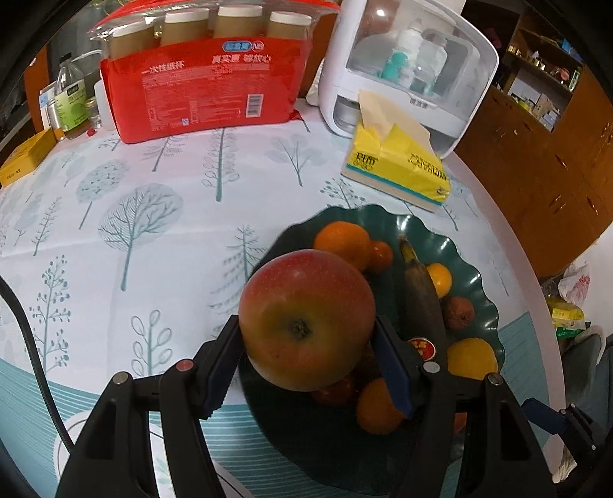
The red apple near <307, 307> is approximately 0.060 m in width.
Seen from the camera, of the dark green scalloped plate and the yellow tissue pack near <392, 158> the further one is the yellow tissue pack.
